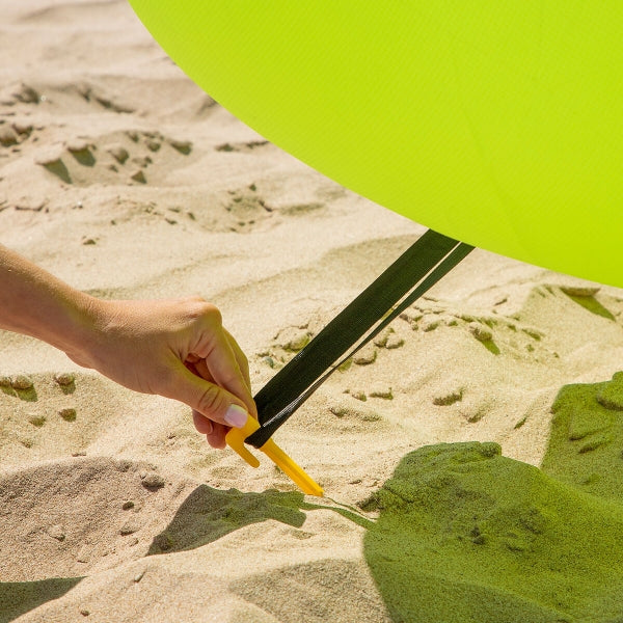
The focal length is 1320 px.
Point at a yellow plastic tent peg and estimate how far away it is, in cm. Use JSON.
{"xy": [272, 455], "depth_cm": 113.4}
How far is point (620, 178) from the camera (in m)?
0.94
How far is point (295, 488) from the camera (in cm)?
114.6
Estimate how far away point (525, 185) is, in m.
0.94
